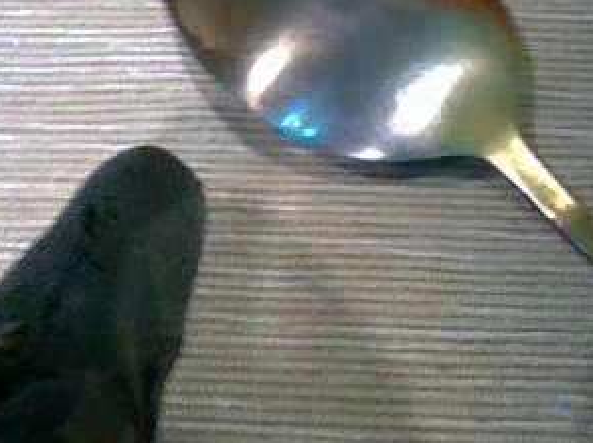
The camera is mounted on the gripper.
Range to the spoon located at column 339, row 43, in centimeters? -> 11.4 cm
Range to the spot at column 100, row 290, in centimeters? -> 7.6 cm
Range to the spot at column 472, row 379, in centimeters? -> 9.9 cm
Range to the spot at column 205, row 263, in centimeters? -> 10.9 cm
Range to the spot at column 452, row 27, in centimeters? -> 11.4 cm
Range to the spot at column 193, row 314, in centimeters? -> 10.7 cm
